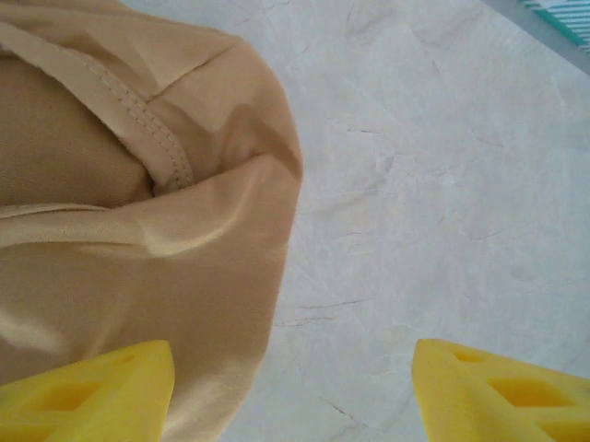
- which farther pixel column 185, row 222 or pixel column 277, row 146: pixel column 277, row 146
- additional distance pixel column 568, row 16 beyond pixel column 226, row 162: 159 mm
- farther one between pixel column 63, row 110 and pixel column 421, row 288: pixel column 421, row 288
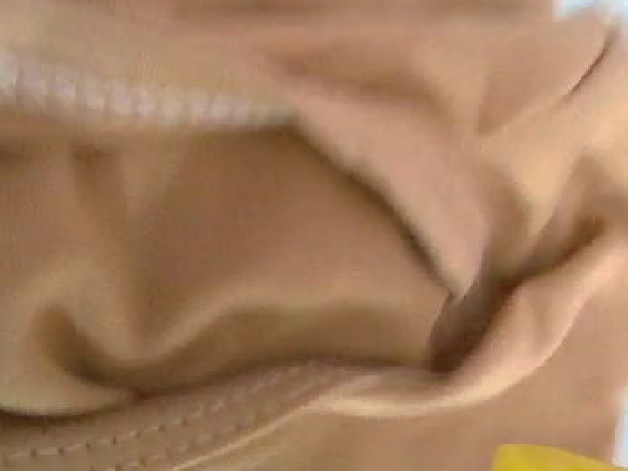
- which farther pixel column 395, row 135 or pixel column 175, row 33: pixel column 395, row 135
- additional distance pixel column 423, row 344 beyond pixel column 173, row 57: 42 mm
- farther one between pixel column 253, row 284 and pixel column 550, row 226: pixel column 550, row 226
